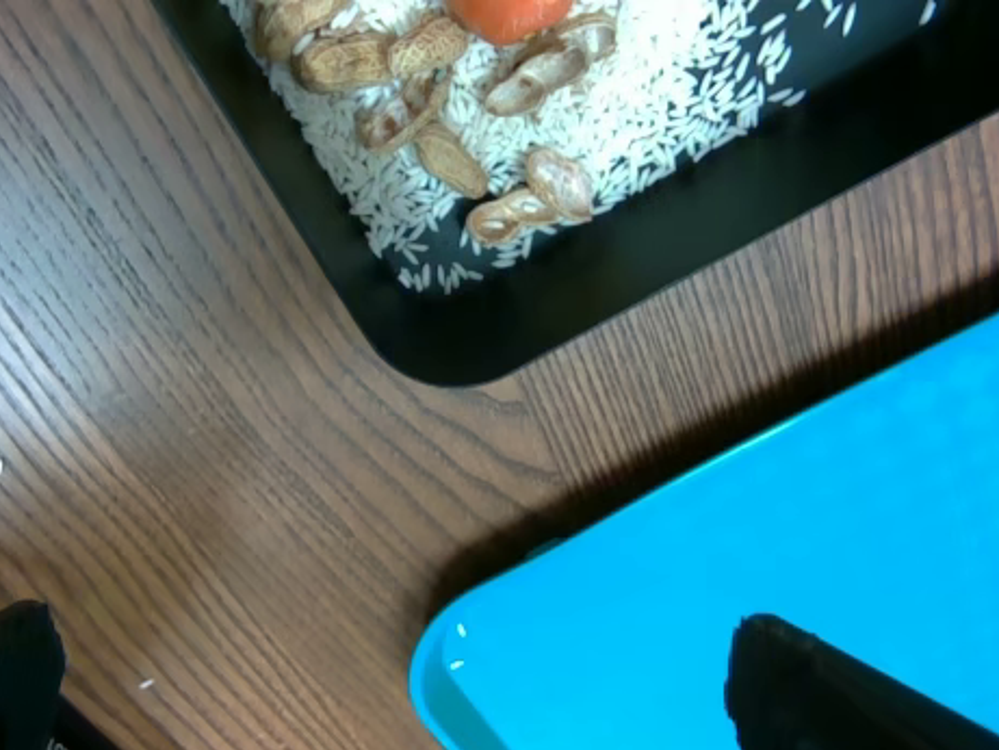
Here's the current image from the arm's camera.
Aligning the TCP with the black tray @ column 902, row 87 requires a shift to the right.
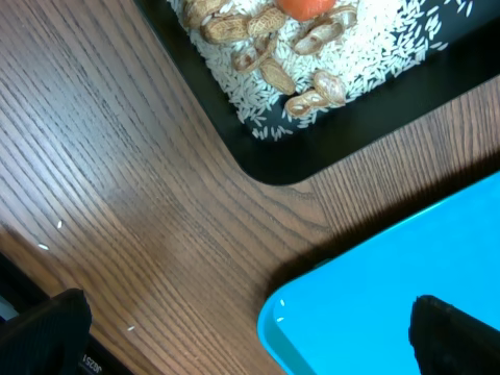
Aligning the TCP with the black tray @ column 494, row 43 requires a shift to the right.
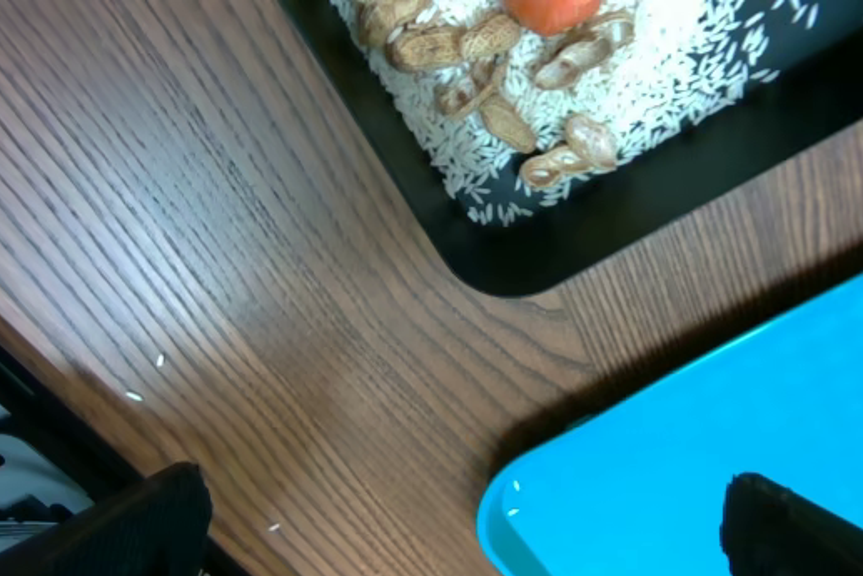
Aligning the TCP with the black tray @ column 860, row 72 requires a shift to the right.
